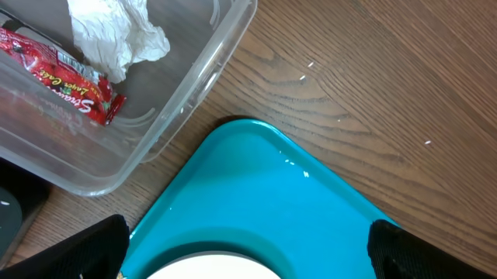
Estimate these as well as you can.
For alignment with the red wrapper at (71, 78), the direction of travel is left.
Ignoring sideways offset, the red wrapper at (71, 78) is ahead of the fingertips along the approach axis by 121 millimetres.
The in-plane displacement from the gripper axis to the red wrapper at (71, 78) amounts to 135 millimetres left and 31 millimetres up.
